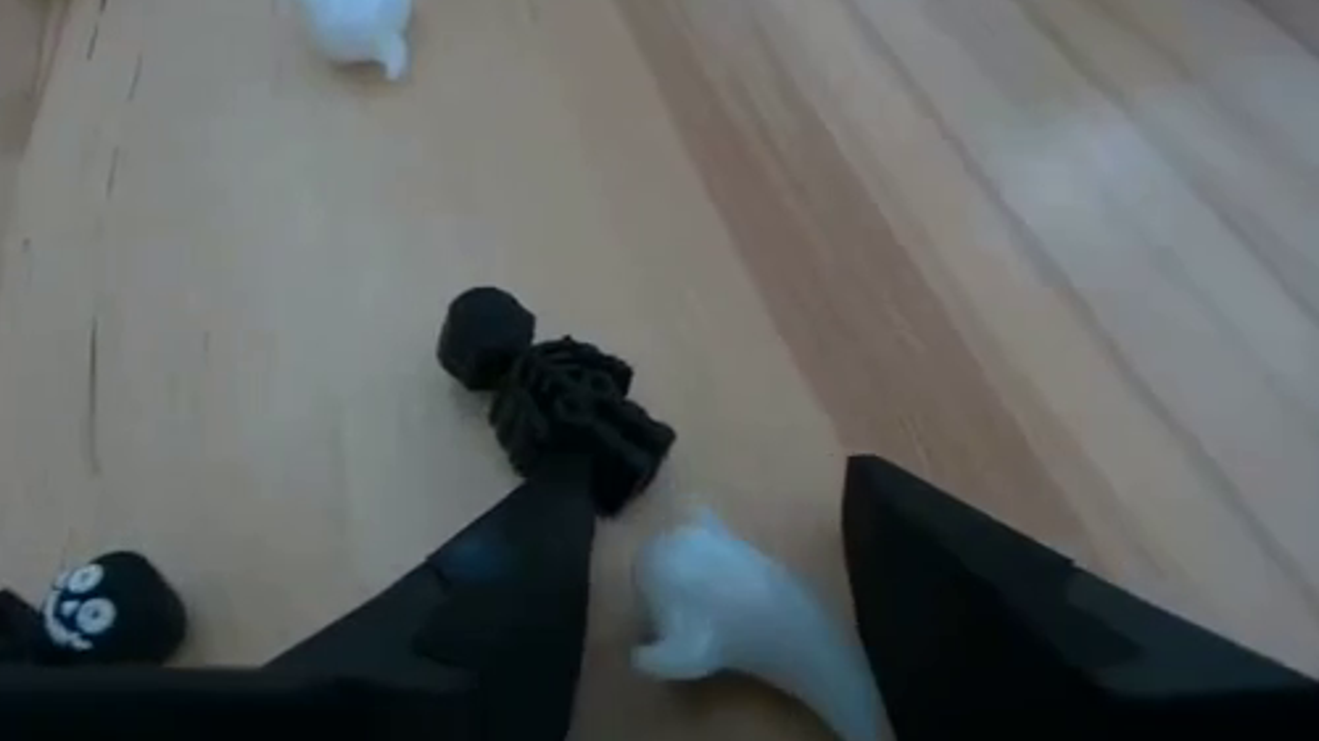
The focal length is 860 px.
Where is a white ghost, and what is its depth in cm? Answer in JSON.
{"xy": [742, 621], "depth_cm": 9.5}
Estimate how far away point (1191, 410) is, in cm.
12.6
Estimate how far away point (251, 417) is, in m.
0.11
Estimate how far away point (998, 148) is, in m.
0.16
